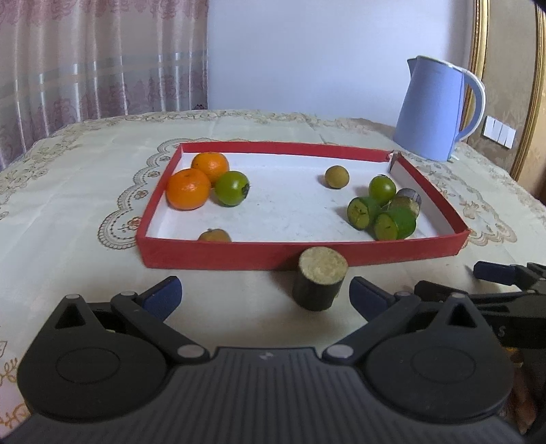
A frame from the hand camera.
Q1. Camera-to-spot at (x=197, y=275) range? Measure in inches. Leave out the unit.
A1. 7.3

Q2. How far back from the lens is the spot at (x=254, y=122)? Measure in inches. Leave out the unit.
A2. 20.3

Q3. Measure the straight-line distance from the spot at (x=156, y=173) to the spot at (x=244, y=49). Measure in inches. Leave out the unit.
A3. 41.0

Q4. How far does the spot at (x=230, y=80) lie from the point of view of this shot? Measure in inches. Leave out the unit.
A4. 45.0

Q5. Need depth of the spot at (x=192, y=235) from the camera. Measure in inches. Leave out the unit.
A5. 8.7

Q6. Where along the depth axis is the spot at (x=244, y=49), counting from the camera? Measure in inches. Leave out the unit.
A6. 40.6

Q7. How far is the spot at (x=156, y=173) from me, looking through this camera? Measure in inches. Leave out the unit.
A7. 12.2

Q8. I want to know how far the spot at (x=198, y=180) is from the camera. Measure in inches. Leave out the unit.
A8. 9.4

